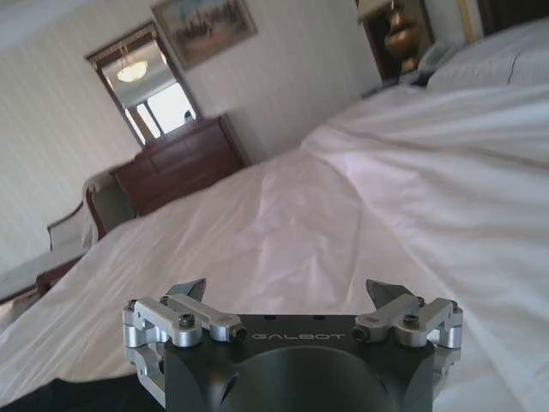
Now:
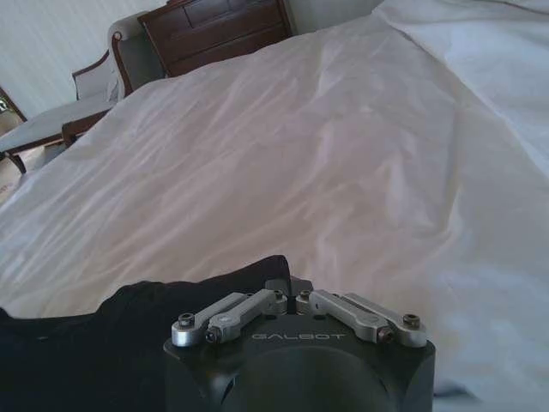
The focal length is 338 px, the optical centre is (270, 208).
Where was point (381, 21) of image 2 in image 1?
[306, 151]
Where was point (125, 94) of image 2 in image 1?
[99, 238]
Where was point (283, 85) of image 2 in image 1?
[233, 212]
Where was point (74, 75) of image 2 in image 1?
[48, 228]
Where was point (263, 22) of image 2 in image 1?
[220, 160]
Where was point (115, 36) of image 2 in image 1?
[89, 189]
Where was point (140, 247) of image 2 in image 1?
[114, 368]
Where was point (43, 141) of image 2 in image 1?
[14, 295]
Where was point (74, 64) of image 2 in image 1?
[49, 218]
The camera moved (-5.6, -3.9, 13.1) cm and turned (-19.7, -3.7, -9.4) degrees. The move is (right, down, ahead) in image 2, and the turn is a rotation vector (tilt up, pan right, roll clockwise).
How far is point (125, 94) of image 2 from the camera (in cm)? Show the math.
In image 1: (99, 238)
Lens distortion: small
Corrected for the turn = (99, 238) rotated by (19.7, 3.7, 9.4) degrees = (126, 94)
Shift in x = 126 − 125 = 1 px, too small to triangulate
Estimated depth ≈ 277.6 cm
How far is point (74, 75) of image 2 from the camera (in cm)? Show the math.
In image 1: (48, 228)
Lens distortion: small
Corrected for the turn = (48, 228) rotated by (19.7, 3.7, 9.4) degrees = (76, 75)
Shift in x = 76 − 74 = 2 px, too small to triangulate
Estimated depth ≈ 337.7 cm
